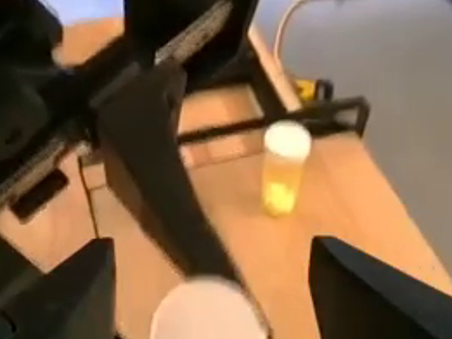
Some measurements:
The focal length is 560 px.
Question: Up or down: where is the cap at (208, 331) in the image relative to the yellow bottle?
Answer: down

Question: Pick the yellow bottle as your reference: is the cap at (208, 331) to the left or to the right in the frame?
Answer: left

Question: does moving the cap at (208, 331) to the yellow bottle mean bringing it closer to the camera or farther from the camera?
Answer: farther

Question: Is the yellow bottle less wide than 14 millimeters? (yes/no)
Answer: no

